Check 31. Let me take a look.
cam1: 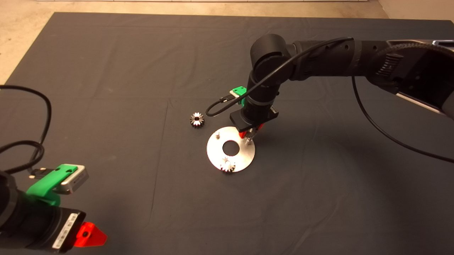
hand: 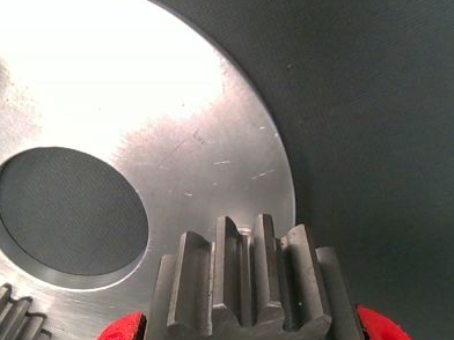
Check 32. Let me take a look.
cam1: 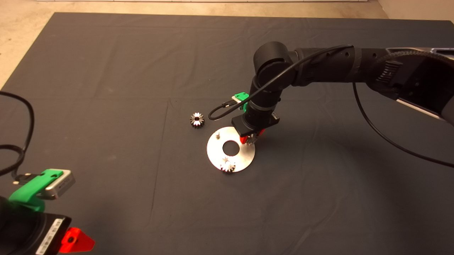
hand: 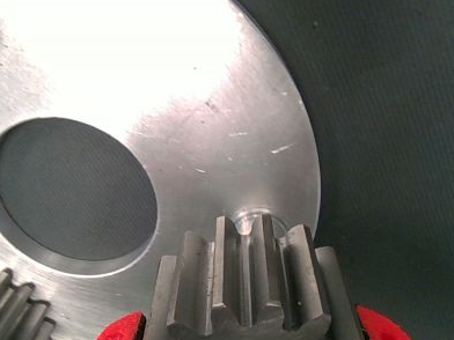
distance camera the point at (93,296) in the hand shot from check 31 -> That's 14.2 centimetres.
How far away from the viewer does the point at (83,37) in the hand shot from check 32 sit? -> The camera is 10.3 centimetres from the point at (83,37) in the hand shot from check 32.
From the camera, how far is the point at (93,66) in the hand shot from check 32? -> It's 10.6 centimetres away.
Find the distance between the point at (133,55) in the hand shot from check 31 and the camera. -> Close to 11.3 centimetres.
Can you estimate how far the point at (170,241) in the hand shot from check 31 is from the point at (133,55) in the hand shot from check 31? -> roughly 5.4 centimetres
